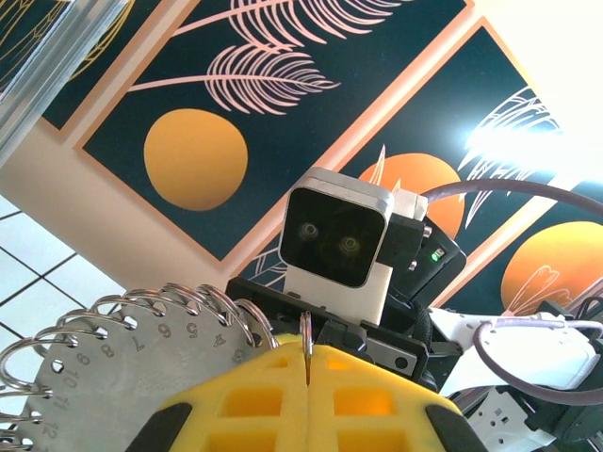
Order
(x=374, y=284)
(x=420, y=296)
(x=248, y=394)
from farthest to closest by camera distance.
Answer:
(x=420, y=296), (x=374, y=284), (x=248, y=394)

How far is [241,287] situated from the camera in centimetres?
18.0

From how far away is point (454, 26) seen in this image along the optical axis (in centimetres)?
60.9

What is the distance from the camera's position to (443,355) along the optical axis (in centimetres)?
27.9

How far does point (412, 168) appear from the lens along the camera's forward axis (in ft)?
2.22

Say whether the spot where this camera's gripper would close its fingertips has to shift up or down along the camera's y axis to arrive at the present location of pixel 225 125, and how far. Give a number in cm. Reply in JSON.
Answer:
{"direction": "up", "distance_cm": 20.9}

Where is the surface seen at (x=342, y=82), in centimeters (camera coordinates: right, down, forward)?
(7.2, -24.6, 62.6)

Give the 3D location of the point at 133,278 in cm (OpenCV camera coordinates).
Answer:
(-30.2, 9.1, 67.4)

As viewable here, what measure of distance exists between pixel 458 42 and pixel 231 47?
376mm

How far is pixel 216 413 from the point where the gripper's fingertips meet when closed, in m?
0.04

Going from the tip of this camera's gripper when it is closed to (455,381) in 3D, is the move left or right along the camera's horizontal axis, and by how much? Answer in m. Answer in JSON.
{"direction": "right", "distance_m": 0.124}

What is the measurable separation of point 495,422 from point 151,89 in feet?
2.22

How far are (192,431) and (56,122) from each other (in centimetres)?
71.3

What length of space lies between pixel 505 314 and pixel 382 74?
55.7 cm

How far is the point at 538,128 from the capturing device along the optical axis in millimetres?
667

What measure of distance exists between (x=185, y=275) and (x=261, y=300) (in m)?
0.56

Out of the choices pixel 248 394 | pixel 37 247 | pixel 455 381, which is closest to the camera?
pixel 248 394

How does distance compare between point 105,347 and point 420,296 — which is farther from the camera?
point 420,296

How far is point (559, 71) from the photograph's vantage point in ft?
2.10

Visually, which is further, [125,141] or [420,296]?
[125,141]

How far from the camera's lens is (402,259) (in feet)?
0.55

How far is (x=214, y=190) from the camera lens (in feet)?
2.19

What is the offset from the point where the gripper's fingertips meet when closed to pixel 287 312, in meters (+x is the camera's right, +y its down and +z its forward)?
(-0.007, 0.006, 0.083)

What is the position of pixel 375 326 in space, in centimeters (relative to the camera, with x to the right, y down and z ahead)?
(3.8, 4.9, 18.7)

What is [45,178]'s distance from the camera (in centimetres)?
63.9

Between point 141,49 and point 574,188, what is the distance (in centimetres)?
81.6

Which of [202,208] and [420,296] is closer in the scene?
[420,296]
